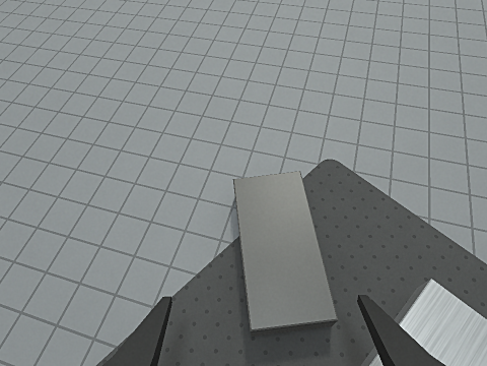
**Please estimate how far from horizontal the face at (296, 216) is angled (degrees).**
0

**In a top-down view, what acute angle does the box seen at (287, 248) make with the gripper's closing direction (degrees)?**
84

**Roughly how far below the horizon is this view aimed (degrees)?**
57

